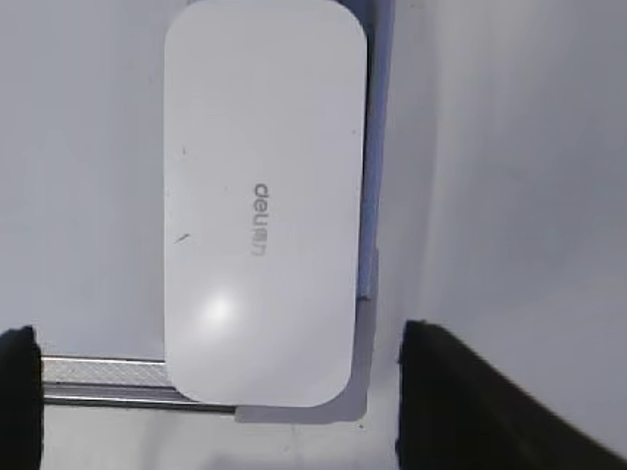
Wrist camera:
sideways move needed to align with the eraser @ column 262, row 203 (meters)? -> Right: 0.016 m
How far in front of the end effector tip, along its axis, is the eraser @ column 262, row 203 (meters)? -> 0.104 m
